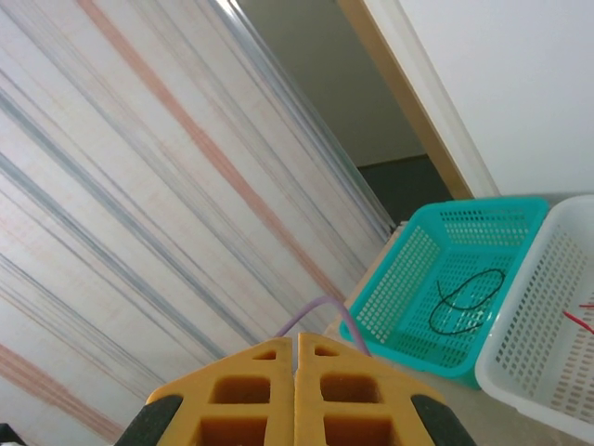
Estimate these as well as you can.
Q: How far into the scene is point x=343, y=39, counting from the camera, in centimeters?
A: 240.4 centimeters
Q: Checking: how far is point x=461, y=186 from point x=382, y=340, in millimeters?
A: 419 millimeters
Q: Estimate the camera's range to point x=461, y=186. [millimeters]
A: 866 millimeters
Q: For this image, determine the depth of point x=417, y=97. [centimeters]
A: 76.8 centimeters
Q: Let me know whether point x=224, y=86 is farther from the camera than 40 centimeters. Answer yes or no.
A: yes
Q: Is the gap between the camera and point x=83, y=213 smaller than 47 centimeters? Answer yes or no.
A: no
